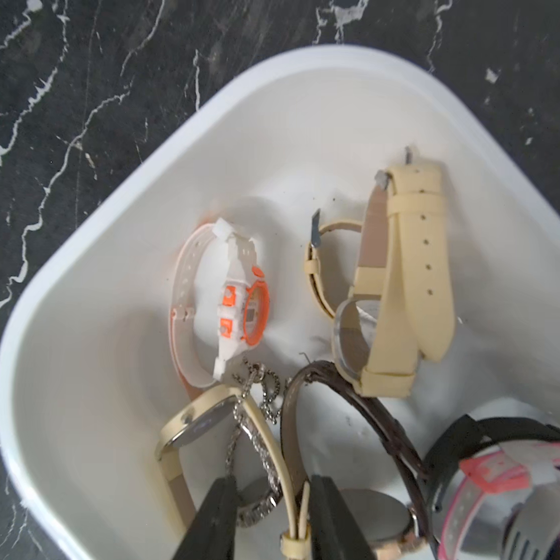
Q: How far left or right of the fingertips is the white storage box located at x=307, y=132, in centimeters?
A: 1.0 right
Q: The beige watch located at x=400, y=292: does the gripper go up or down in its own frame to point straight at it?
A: up
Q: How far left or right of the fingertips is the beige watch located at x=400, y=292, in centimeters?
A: 3.8 right
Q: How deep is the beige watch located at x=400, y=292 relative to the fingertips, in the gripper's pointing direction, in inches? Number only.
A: 1.3
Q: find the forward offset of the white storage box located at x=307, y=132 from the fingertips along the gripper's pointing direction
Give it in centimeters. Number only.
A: 8.1
